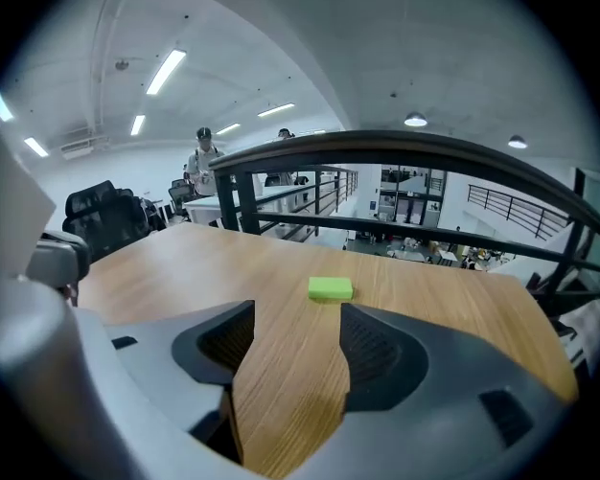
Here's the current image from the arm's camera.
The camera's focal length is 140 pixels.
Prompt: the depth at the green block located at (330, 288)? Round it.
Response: 20 cm

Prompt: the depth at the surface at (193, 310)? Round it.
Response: 17 cm

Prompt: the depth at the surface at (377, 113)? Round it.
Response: 340 cm

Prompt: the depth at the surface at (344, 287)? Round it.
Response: 20 cm

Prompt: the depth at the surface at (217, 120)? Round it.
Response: 419 cm

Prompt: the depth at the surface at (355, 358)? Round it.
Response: 7 cm

